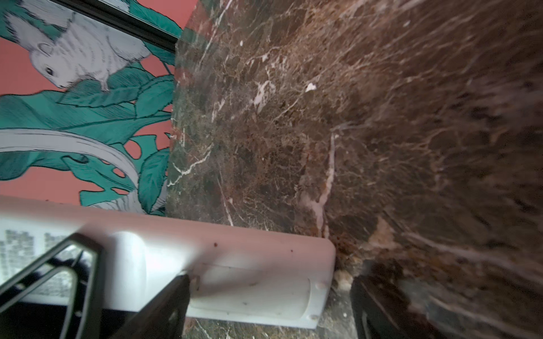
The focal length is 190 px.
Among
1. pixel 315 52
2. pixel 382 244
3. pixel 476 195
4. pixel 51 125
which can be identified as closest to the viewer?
pixel 476 195

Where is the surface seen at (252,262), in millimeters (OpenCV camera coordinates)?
(-9, 41, 97)

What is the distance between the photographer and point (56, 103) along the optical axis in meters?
0.410

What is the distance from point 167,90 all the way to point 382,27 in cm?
58.5

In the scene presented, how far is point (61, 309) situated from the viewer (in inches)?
3.67

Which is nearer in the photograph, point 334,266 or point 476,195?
point 476,195

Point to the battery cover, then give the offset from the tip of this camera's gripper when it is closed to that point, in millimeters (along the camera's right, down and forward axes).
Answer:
(252, 290), offset (-8, 5, 5)

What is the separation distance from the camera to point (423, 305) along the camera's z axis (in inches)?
3.27

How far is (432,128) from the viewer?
0.084 m

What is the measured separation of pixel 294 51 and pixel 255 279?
157 mm

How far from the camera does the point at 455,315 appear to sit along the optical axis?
0.075 meters

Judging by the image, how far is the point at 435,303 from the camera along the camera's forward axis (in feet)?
0.263

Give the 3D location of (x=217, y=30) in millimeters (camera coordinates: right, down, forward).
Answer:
(-77, -204, 285)

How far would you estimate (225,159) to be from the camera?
0.794 feet

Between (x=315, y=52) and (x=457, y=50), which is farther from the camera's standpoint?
(x=315, y=52)

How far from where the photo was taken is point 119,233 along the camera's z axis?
0.090 m

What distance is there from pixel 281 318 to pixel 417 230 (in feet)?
0.267

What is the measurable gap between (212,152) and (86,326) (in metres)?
0.210
